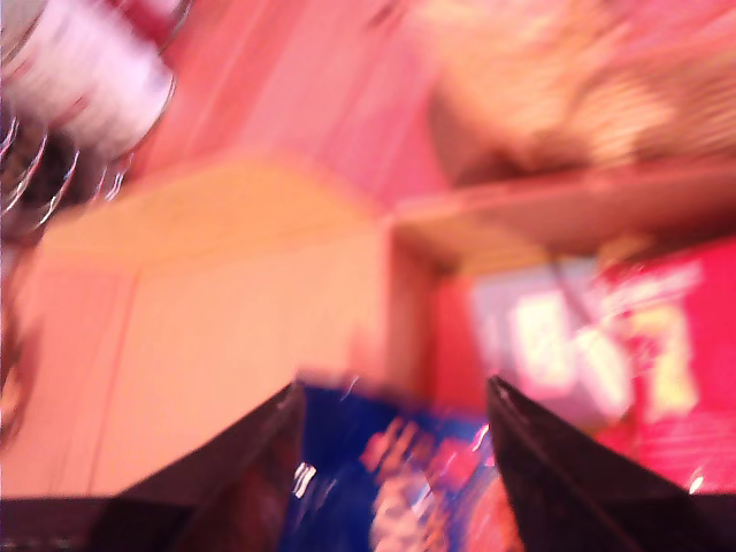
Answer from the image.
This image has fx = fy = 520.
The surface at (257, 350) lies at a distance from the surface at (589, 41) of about twenty centimetres.
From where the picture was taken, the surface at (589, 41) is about seventeen centimetres away.
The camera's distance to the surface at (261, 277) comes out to twenty-seven centimetres.
